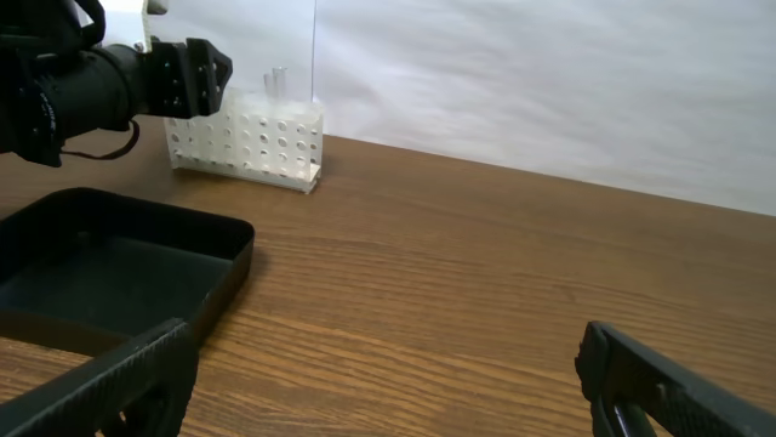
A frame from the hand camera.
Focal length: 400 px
Would the gripper still be short of the tray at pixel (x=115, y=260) after advancing 30 centimeters in the direction it points? (Y/N) Answer: N
How far forward of the tool tip is the rack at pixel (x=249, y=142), along the tool axis (centimetres)? Answer: The rack: 37.9 centimeters.
sideways move needed to align with the rack (centimetres)? Answer: Approximately 16.8 centimeters left.
Do you need to move left to be aligned with the tray? (Y/N) Answer: Y
